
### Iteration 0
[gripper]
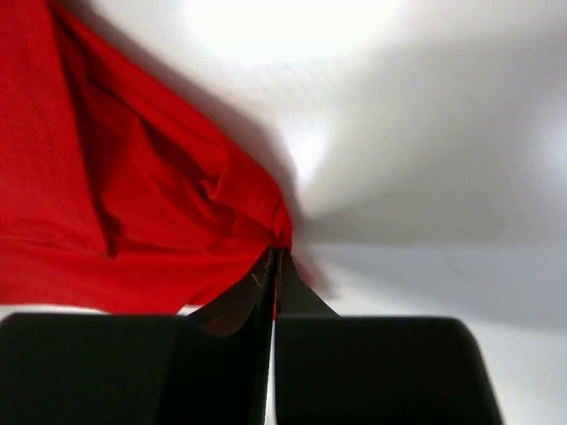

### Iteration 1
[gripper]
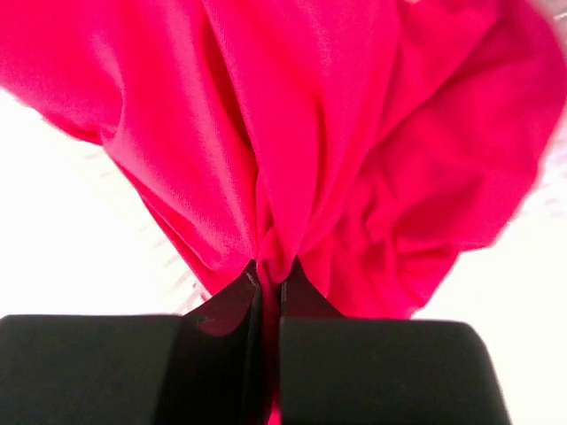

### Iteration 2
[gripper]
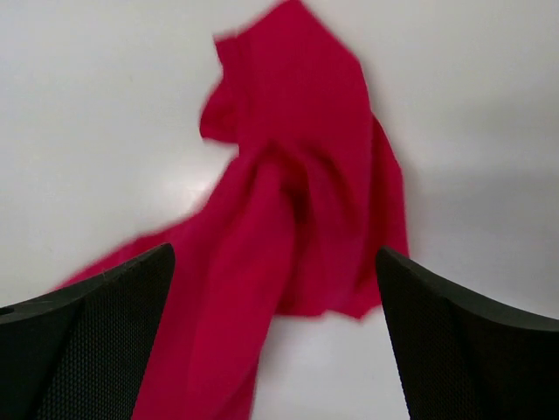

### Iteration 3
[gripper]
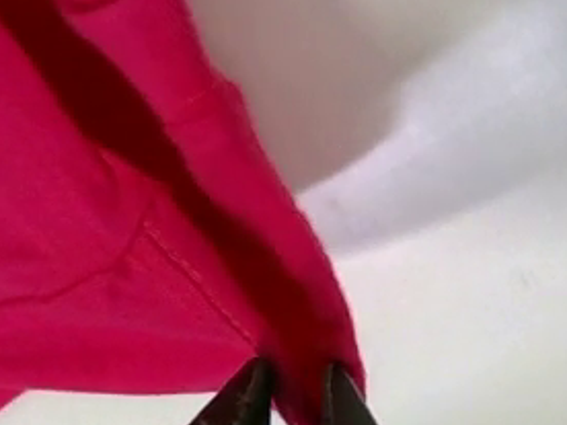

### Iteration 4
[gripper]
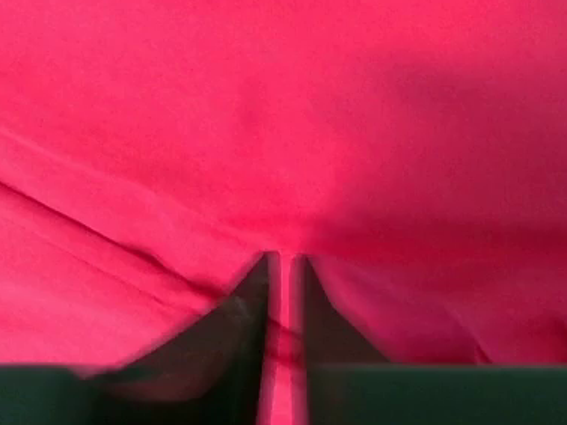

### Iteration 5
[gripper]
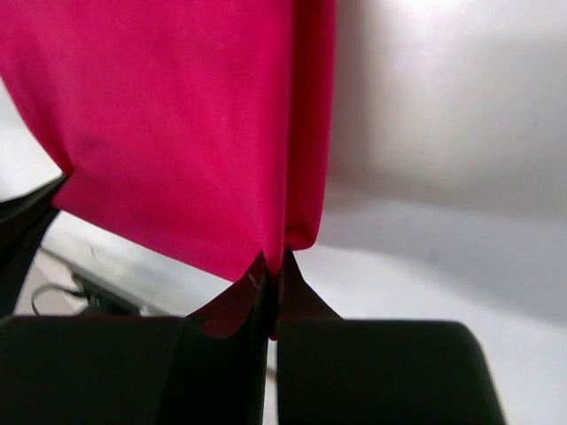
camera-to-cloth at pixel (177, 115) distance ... 17 centimeters
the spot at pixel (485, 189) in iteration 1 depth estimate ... 19 centimeters
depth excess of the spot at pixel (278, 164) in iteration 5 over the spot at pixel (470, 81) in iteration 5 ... 4 centimeters
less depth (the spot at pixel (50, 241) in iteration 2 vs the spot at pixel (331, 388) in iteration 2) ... The spot at pixel (331, 388) in iteration 2
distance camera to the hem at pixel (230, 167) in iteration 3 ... 17 centimeters
